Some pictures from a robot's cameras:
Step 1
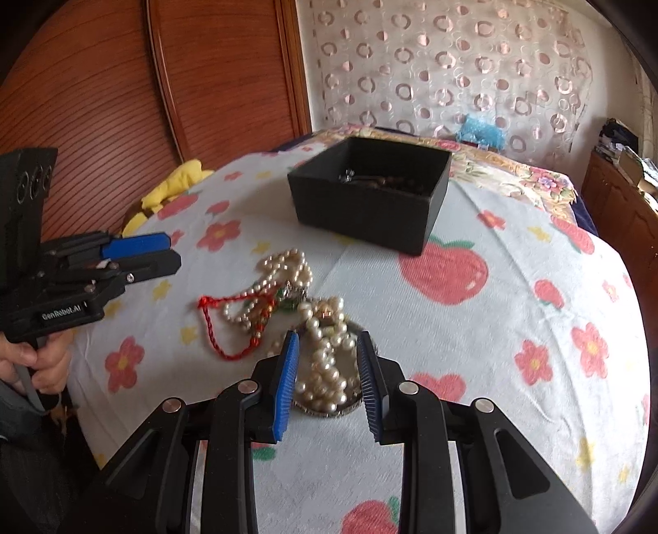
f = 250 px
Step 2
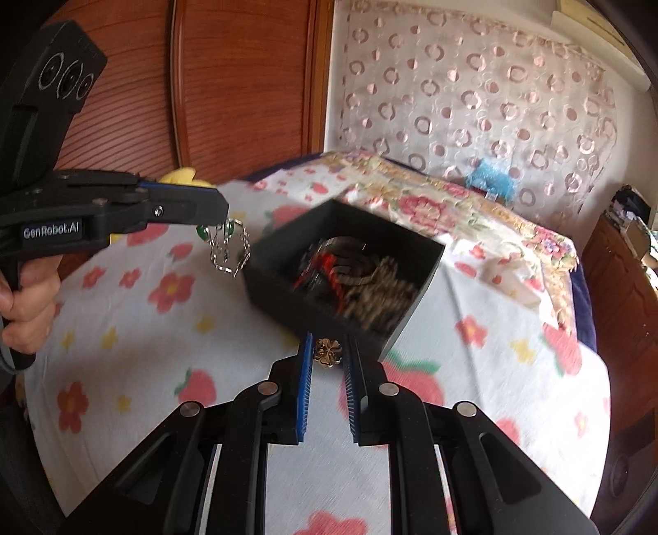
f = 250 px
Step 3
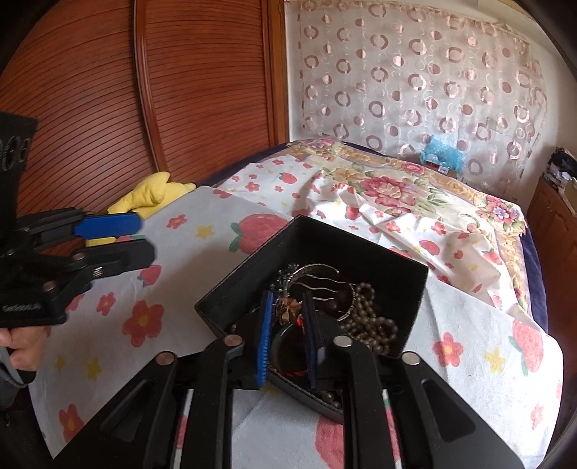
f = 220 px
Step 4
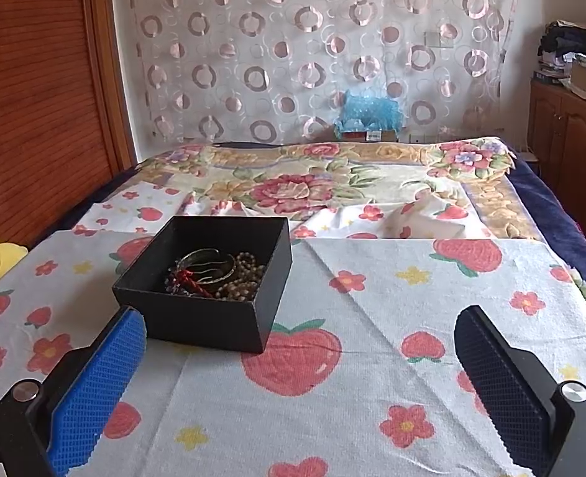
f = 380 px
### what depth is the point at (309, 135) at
217.5 cm

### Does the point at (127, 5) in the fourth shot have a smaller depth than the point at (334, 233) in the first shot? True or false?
false

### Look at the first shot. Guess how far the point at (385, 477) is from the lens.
9.8 cm

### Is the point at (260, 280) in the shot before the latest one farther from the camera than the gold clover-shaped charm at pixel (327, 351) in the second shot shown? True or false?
true

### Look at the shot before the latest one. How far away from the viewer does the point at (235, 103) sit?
89.8 cm

